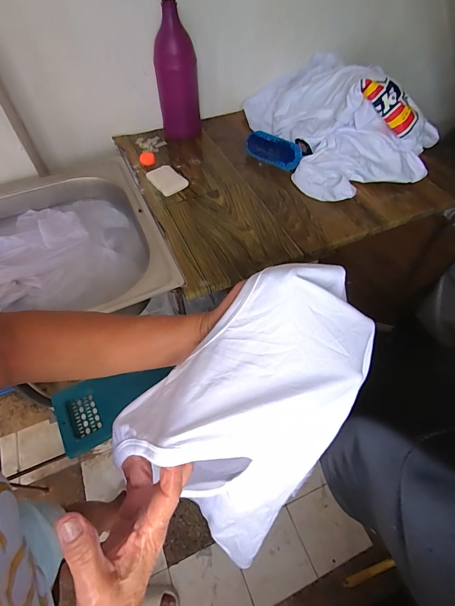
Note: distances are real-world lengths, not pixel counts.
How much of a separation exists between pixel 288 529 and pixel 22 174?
4.005ft

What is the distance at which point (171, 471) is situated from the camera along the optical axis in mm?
248

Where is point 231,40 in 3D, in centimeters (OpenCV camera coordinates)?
(0.8, -62.7, 77.4)

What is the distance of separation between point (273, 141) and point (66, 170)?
471 mm

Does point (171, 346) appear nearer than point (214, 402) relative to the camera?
No

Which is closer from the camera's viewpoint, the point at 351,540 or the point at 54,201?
the point at 54,201

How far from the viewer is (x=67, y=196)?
700 mm

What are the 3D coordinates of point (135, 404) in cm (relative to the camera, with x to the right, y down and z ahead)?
(-8.8, 9.8, 31.2)

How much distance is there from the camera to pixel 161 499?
0.251 m

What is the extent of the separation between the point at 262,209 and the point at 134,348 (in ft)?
1.314

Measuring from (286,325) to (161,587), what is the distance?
1.041 metres

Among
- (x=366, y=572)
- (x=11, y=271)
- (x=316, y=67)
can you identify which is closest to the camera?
(x=11, y=271)

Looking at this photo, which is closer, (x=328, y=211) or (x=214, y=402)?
(x=214, y=402)

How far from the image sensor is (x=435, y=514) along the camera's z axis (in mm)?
357

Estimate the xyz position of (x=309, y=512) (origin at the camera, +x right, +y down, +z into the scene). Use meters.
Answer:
(0.267, 0.680, 1.051)

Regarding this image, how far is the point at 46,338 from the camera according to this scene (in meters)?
0.323

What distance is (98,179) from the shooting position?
69.4 centimetres

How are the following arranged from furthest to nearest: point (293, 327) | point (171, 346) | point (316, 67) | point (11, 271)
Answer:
point (316, 67) > point (11, 271) > point (171, 346) > point (293, 327)

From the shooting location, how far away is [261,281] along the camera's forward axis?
1.021 feet

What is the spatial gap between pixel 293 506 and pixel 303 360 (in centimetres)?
98.2

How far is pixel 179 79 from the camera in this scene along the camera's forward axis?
66.2 cm

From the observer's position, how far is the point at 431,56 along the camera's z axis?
1.027 meters

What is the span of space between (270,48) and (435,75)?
2.075ft
